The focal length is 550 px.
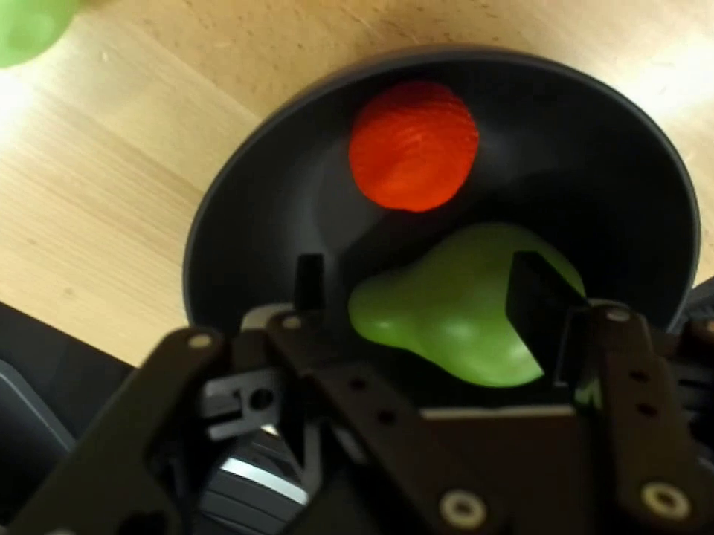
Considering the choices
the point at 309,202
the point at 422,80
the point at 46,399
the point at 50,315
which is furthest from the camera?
the point at 46,399

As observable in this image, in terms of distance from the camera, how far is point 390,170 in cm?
17.0

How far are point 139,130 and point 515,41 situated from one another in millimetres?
147

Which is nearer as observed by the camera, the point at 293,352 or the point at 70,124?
the point at 293,352

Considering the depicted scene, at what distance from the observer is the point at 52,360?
1053 mm

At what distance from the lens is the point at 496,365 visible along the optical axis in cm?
20.1

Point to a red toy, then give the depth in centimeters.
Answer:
[414, 146], 16.5 centimeters

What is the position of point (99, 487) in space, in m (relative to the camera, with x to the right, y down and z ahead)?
(-0.037, 0.031, 0.077)

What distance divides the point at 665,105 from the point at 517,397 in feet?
0.408

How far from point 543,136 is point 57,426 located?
1130mm

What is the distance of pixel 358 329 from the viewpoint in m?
0.245

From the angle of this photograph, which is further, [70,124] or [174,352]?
[70,124]

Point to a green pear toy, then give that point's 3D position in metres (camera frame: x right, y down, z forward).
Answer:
(462,305), at (0.038, 0.014, 0.199)

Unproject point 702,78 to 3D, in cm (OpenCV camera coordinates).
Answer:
(12.5, -6.8, 20.1)

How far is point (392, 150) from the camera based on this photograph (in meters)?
0.167

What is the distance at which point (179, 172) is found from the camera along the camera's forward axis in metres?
0.229

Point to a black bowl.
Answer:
[238, 177]

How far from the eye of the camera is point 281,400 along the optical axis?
0.390 feet

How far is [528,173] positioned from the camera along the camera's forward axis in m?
0.215

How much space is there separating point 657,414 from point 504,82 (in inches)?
4.54
